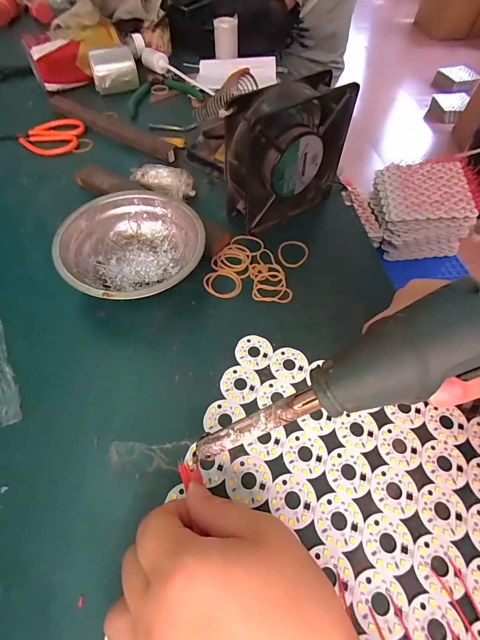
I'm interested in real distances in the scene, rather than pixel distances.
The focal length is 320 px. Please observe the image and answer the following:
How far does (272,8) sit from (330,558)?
35.49 inches

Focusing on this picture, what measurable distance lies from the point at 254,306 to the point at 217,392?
8.9 centimetres

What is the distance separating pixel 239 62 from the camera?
54.7cm

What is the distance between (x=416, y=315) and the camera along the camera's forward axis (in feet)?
0.474

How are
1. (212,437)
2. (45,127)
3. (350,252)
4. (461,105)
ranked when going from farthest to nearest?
(461,105)
(45,127)
(350,252)
(212,437)

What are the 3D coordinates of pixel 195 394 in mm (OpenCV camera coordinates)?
(-35, 58, 249)

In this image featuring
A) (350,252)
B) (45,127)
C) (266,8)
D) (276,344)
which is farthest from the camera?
(266,8)

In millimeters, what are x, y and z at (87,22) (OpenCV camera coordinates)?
(-239, -468, 502)

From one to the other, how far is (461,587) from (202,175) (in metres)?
0.442

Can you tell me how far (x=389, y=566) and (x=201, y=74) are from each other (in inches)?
27.49

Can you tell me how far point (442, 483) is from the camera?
0.218m

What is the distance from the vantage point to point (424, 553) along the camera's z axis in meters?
0.196

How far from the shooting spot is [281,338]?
277 millimetres

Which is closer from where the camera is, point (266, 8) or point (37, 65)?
point (37, 65)

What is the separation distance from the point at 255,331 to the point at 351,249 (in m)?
0.146

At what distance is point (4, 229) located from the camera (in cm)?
34.7

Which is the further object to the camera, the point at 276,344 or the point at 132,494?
the point at 276,344

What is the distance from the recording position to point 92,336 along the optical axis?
27.5cm

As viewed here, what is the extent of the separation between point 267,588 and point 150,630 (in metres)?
0.055

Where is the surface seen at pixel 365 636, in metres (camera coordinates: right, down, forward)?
(0.069, 0.174, 0.176)

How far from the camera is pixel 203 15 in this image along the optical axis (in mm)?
615

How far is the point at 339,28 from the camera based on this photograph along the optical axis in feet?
2.919

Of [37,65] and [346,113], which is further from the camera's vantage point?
[37,65]
